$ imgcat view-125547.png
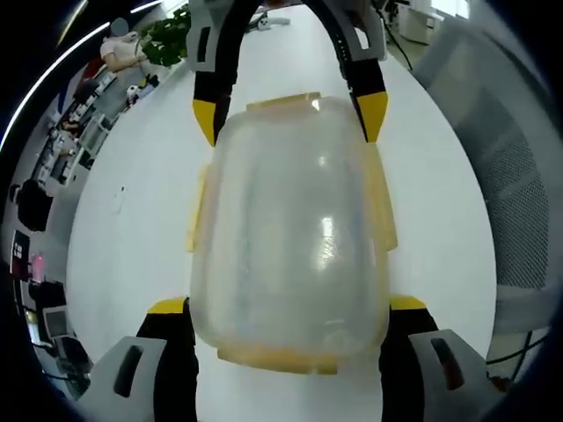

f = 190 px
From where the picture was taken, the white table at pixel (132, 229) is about two hundred thirty millimetres away.
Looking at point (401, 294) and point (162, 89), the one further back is point (162, 89).
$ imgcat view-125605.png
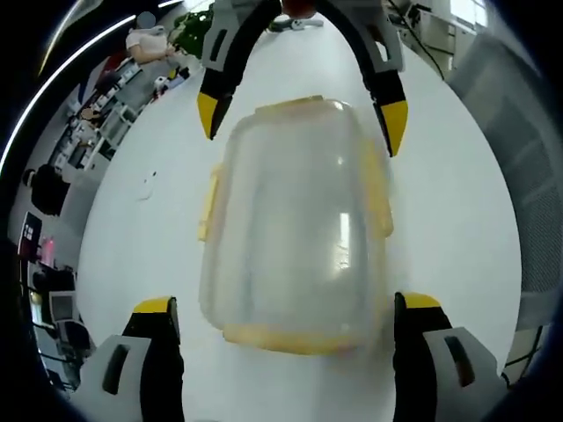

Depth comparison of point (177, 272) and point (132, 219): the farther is point (132, 219).
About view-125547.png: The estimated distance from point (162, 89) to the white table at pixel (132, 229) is five hundred eighty-two millimetres.
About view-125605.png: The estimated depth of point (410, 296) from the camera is ninety-three millimetres.
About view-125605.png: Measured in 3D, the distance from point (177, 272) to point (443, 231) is three hundred three millimetres.
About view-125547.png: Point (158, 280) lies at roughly one hundred eighty-five millimetres from the camera.
